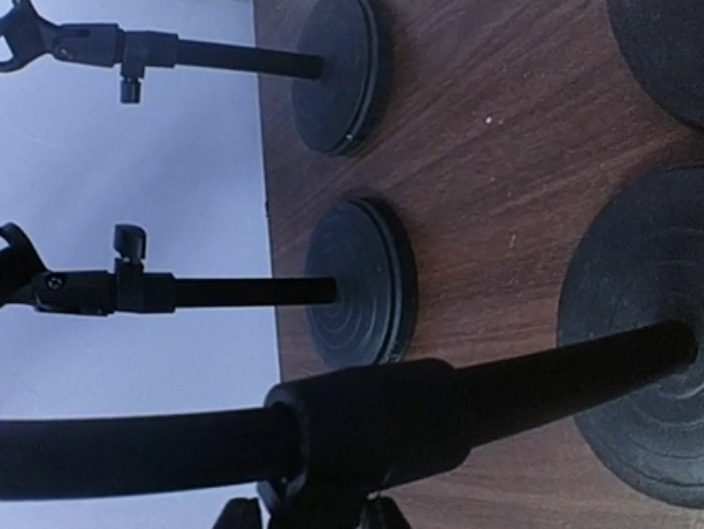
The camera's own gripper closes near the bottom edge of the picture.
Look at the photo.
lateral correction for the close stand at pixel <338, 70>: Right.
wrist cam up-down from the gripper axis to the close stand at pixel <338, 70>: 3.5 centimetres up.
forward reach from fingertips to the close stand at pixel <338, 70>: 28.6 centimetres.
